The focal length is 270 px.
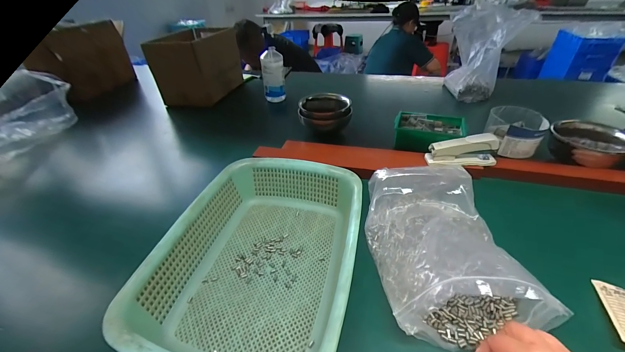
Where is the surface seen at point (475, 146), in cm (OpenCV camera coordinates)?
(29.6, -5.4, 49.1)

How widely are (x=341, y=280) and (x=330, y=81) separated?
2.584 ft

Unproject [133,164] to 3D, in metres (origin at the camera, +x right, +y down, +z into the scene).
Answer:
(-0.786, -0.052, 1.185)

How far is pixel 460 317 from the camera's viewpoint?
306 millimetres

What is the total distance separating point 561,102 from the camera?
2.558 ft

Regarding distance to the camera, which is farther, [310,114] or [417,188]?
[310,114]

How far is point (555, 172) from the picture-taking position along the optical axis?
0.502 metres

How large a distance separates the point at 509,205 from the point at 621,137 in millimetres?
226

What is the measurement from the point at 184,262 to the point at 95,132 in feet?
2.334

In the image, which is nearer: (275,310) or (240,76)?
(275,310)

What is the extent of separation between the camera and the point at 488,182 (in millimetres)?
547

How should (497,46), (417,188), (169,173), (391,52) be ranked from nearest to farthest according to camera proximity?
(417,188)
(497,46)
(169,173)
(391,52)

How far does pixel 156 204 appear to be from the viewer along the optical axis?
5.322 ft

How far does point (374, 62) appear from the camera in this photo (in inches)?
82.02

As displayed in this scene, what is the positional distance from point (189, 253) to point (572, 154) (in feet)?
2.210

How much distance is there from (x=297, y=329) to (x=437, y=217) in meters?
0.246

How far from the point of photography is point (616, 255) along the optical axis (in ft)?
1.368

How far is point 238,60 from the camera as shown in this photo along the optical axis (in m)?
0.921

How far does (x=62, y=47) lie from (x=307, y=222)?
0.809 metres

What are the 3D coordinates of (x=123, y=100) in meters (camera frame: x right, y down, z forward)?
(-0.661, -0.265, 0.944)

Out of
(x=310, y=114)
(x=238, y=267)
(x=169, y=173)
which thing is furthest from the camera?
(x=169, y=173)

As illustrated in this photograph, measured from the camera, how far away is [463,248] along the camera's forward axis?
31.0 centimetres

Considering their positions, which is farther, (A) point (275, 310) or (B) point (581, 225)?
(B) point (581, 225)
